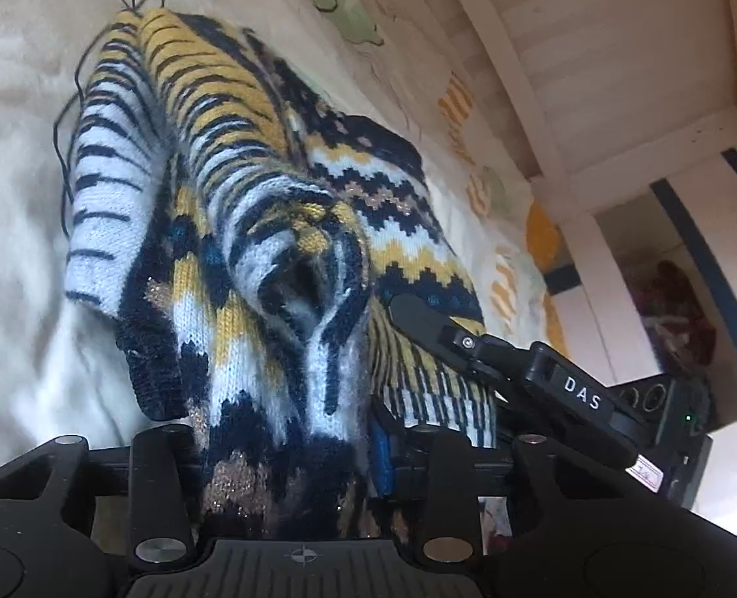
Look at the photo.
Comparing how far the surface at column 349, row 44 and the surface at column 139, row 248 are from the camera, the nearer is the surface at column 139, row 248.
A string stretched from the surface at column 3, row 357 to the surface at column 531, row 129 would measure 1327 mm.
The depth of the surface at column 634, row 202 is 1307 mm.
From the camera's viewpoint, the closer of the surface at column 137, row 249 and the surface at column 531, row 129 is the surface at column 137, row 249.
